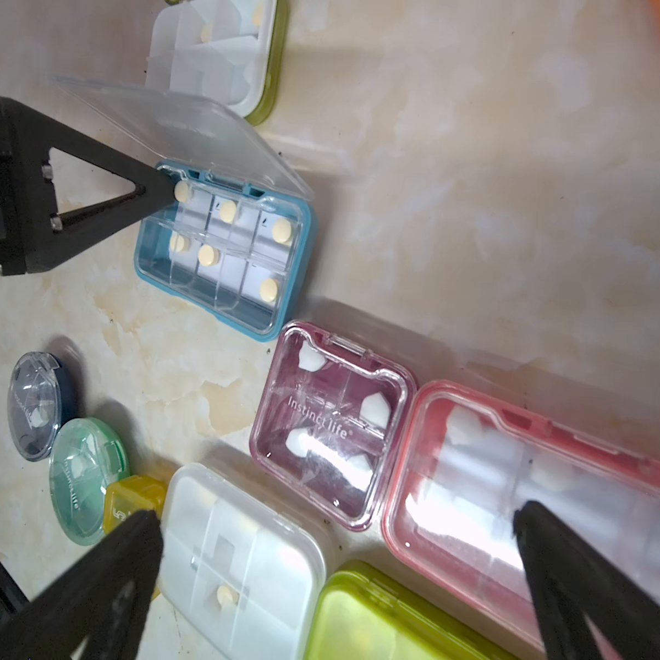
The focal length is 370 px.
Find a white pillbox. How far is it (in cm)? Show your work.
Position in the image: (247, 549)
Edges: (196, 630), (273, 510)
Apparent span = sqrt((273 - 196)**2 + (630 - 510)**2) = 143 px
True span ~ 7.3 cm
Distance from the camera = focal length * true span / apparent span = 370 * 7.3 / 143 = 18.9 cm
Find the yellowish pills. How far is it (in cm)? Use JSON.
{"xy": [228, 211], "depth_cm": 19.8}
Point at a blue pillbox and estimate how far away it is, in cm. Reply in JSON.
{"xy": [223, 256], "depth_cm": 20.2}
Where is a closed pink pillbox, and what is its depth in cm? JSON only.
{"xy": [622, 515], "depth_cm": 12.9}
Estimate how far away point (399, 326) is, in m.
0.17
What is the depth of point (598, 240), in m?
0.14
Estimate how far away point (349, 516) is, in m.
0.16
